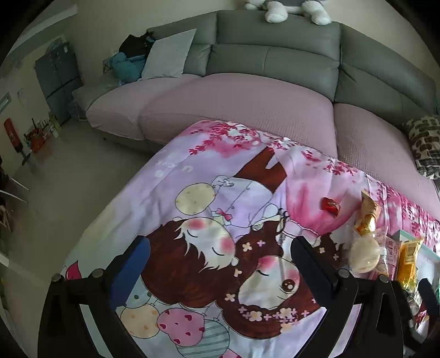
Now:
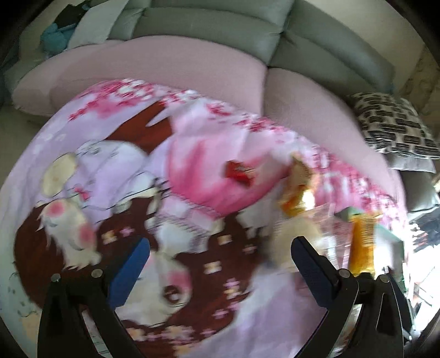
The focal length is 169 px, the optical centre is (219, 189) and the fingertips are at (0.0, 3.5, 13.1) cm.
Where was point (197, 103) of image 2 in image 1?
[295, 150]
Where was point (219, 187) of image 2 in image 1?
[318, 216]
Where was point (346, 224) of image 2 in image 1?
[397, 243]
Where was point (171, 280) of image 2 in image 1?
[288, 276]
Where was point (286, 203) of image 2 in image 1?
[358, 227]
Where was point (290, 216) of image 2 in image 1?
[360, 236]
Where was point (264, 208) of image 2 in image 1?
[345, 230]
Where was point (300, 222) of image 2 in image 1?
[366, 240]
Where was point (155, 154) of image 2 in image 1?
[277, 191]
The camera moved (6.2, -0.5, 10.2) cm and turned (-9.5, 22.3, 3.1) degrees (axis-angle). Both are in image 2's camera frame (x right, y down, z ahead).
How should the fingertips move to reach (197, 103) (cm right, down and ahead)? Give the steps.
Match in image 1: (295, 150)
Lens distortion: too large to triangulate
Depth by eye ≈ 26.4 cm
Right of the camera ≈ -3.8 cm
Down from the camera ≈ -14.9 cm
From the fingertips = (right, down, depth) − fingertips = (-3.8, -14.9, 26.4) − (0.0, 3.5, 13.1) = (-3.8, -18.4, 13.3) cm
If I closed now, would that point be between the fingertips? no
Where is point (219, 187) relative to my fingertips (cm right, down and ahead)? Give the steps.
Match in image 1: (318, 216)
Lens distortion: too large to triangulate
Depth by eye ≈ 19.6 cm
Right of the camera = (x − centre x) × depth ÷ focal length = (219 − 219) × 19.6 ÷ 169 = 0.0 cm
Down from the camera = (y − centre y) × depth ÷ focal length = (187 − 189) × 19.6 ÷ 169 = -0.2 cm
From the fingertips = (right, down, depth) − fingertips = (0.0, -0.2, 19.6) − (0.0, 3.5, 13.1) = (0.0, -3.7, 6.5) cm
If I closed now, would that point be between the fingertips? no
